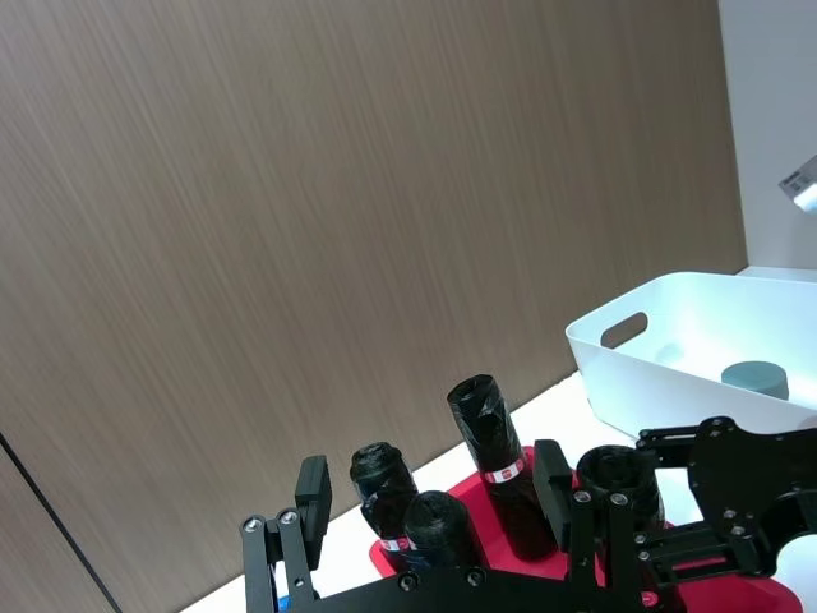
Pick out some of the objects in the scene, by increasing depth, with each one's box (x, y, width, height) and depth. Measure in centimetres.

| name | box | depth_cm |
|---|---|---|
| black cylindrical bottle | [405, 490, 79, 80] | 27.5 |
| black cylindrical bottle | [577, 446, 110, 167] | 27.8 |
| black cylindrical bottle | [350, 442, 67, 129] | 35.9 |
| black cylindrical bottle | [447, 374, 110, 187] | 39.5 |
| white plastic bin | [566, 272, 251, 165] | 62.0 |

